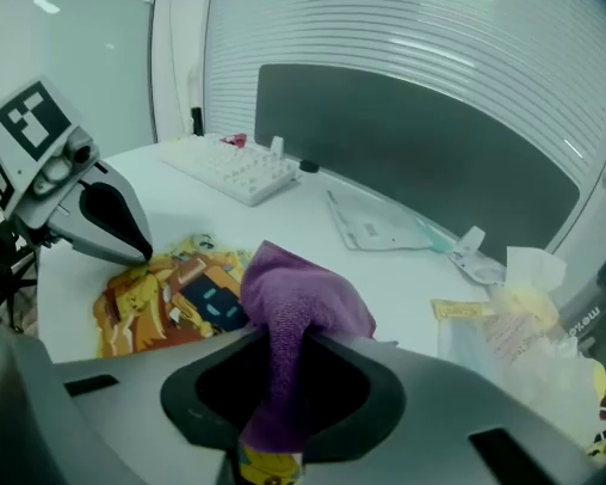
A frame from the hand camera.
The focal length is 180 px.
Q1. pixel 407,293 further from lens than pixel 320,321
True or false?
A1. true

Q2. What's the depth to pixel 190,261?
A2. ~7.1in

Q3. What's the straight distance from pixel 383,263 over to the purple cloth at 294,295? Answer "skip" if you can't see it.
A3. ~7.0in

